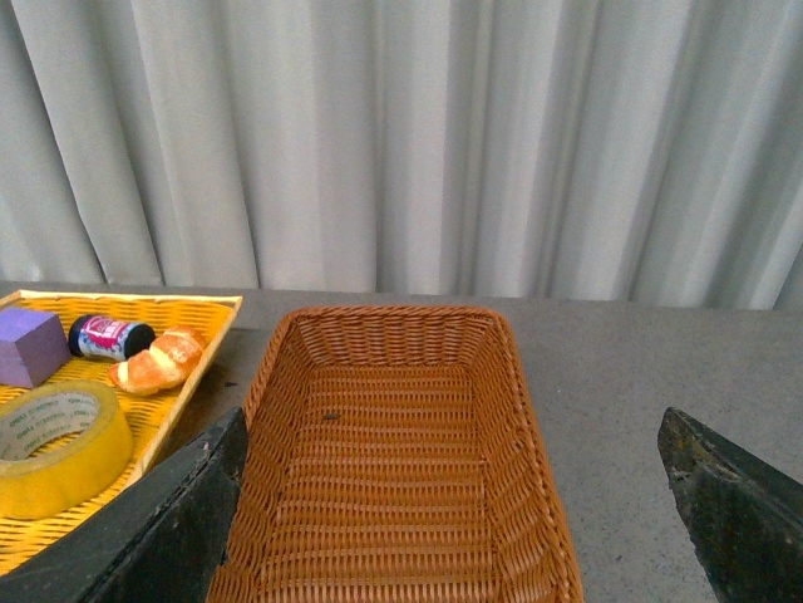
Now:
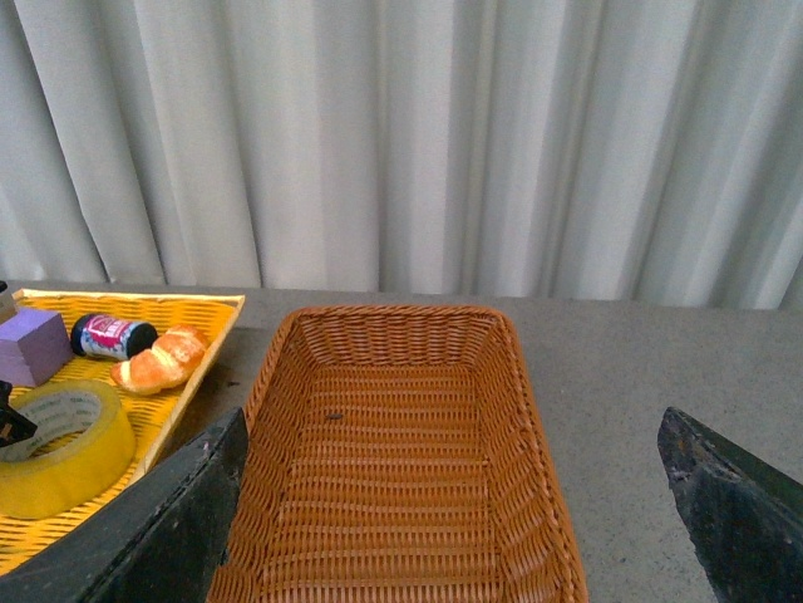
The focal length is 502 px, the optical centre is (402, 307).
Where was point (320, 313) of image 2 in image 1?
[318, 314]
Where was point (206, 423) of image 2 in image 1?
[204, 424]
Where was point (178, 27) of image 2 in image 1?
[176, 28]
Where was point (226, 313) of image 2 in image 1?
[224, 314]
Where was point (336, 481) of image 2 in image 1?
[334, 481]
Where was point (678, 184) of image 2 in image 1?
[673, 184]
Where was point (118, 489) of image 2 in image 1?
[116, 489]
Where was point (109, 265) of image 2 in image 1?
[107, 266]
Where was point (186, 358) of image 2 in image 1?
[184, 359]
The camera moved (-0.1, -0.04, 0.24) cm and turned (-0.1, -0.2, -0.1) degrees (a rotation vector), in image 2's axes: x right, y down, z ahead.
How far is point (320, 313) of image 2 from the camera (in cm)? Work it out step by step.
In image 1: (318, 314)
Lens distortion: small
Without the rotation = (318, 314) rotated by (0.1, 0.2, 0.1) degrees = (320, 313)
Parallax in x = 320 - 320 = 0 px, too small to triangulate
Depth ~ 54.6 cm
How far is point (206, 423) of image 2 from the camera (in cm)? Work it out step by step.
In image 1: (204, 424)
Lens distortion: small
Without the rotation = (204, 424) rotated by (0.1, 0.2, 0.1) degrees = (206, 423)
Parallax in x = 206 - 206 = 0 px, too small to triangulate
Depth ~ 49.2 cm
